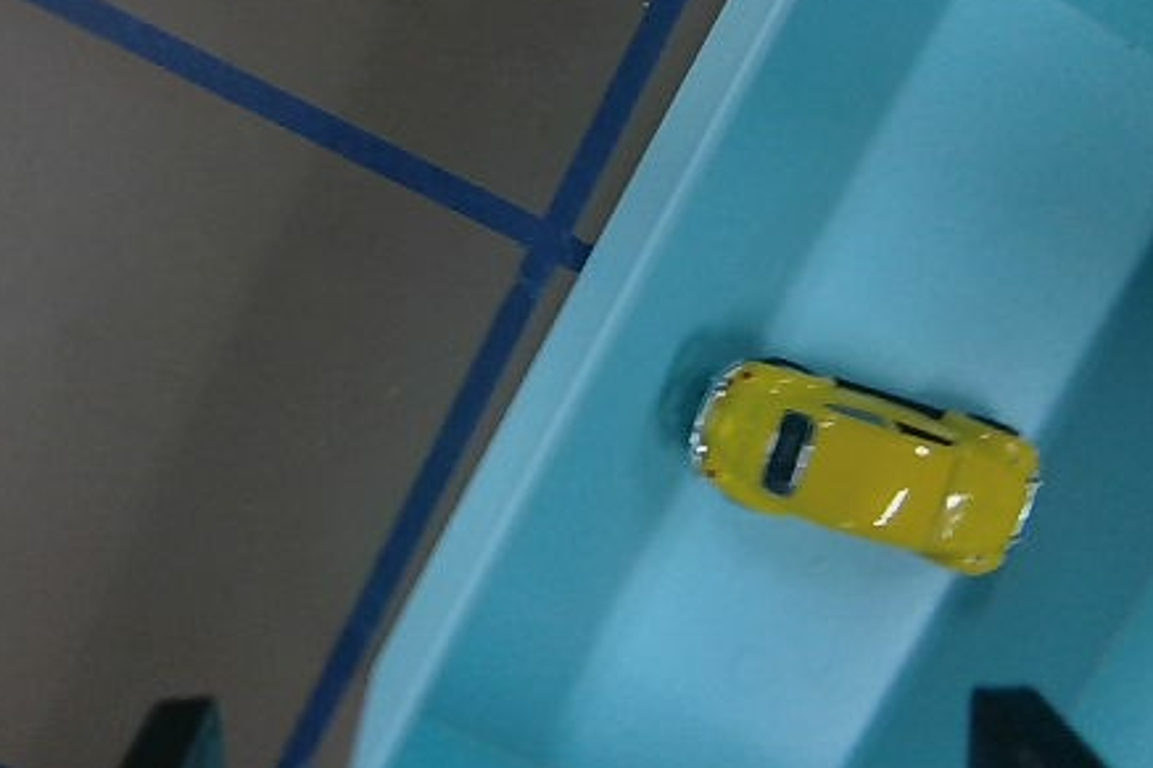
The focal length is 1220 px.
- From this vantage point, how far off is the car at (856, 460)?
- I'd estimate 0.367 meters.
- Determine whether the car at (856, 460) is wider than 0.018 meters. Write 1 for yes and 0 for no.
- 1
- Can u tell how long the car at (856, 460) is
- Probably 0.110 meters.
